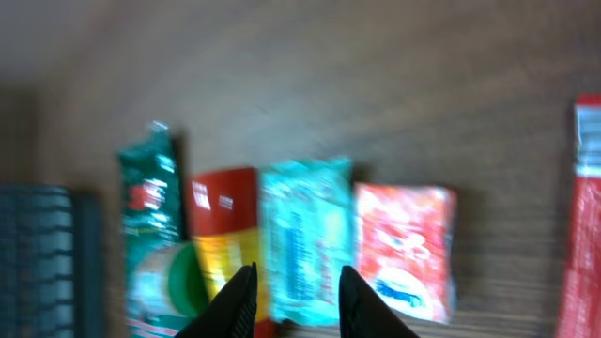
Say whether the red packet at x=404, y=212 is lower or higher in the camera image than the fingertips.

The red packet at x=404, y=212 is higher in the camera image.

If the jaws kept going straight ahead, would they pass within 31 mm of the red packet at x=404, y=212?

No.

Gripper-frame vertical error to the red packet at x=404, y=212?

Move 2.3 cm down.

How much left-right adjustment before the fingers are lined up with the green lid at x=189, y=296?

Approximately 8.7 cm to the left.

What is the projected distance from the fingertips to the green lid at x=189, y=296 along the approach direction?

About 10.4 cm along the axis.

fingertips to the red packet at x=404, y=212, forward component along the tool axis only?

The red packet at x=404, y=212: 7.5 cm.

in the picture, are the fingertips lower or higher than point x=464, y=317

The fingertips are higher in the picture.

